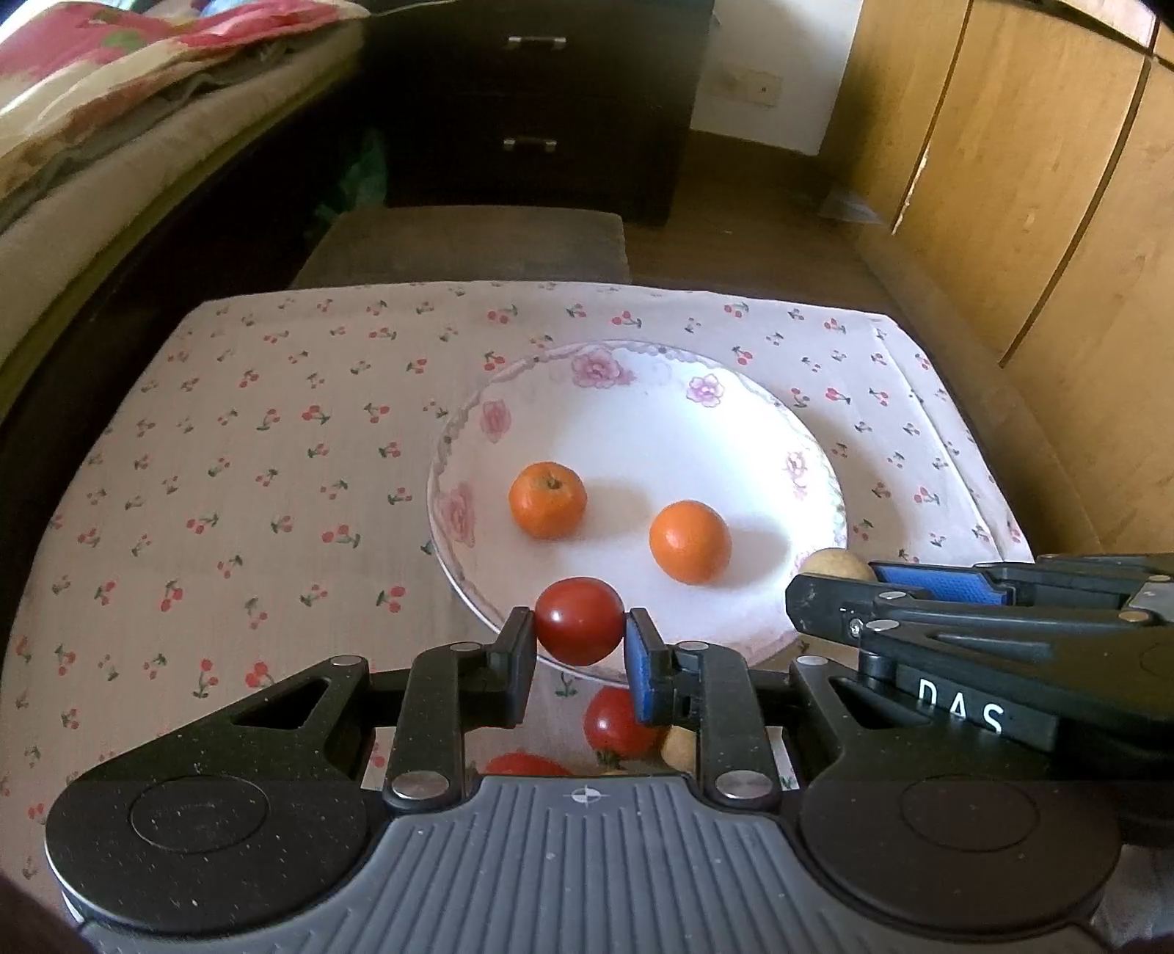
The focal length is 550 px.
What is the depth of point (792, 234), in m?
1.054
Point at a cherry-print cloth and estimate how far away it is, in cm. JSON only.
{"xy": [238, 534], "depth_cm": 22.8}
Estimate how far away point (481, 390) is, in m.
0.254
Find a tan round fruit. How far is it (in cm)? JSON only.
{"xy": [833, 561], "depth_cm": 16.4}
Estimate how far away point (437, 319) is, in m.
0.337
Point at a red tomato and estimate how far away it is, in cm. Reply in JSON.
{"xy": [580, 610], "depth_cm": 14.3}
